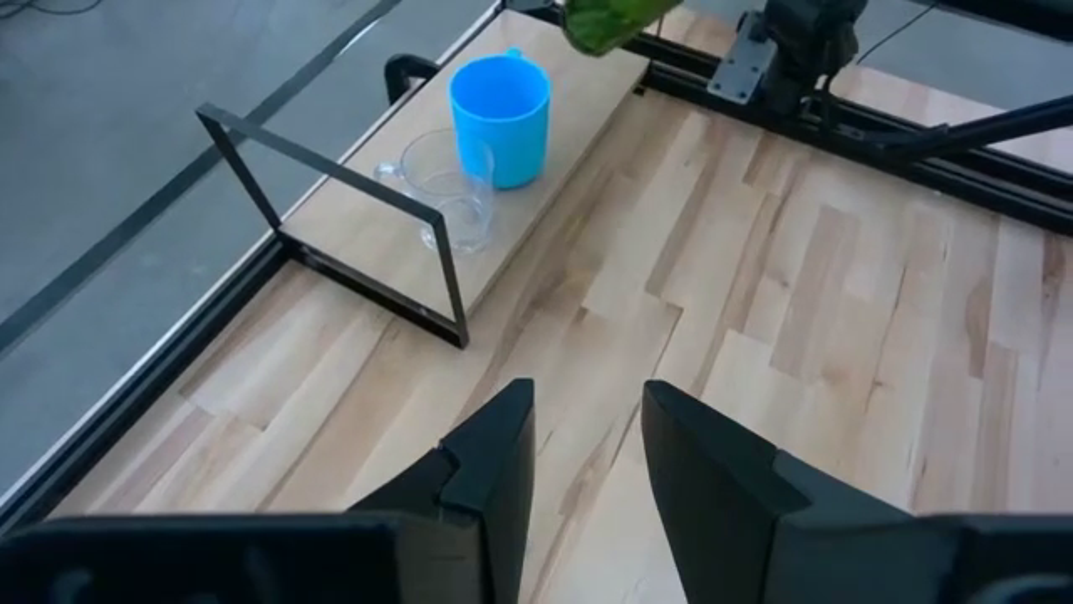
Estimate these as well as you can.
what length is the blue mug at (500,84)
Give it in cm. 12.4
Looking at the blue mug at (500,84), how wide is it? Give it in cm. 8.8
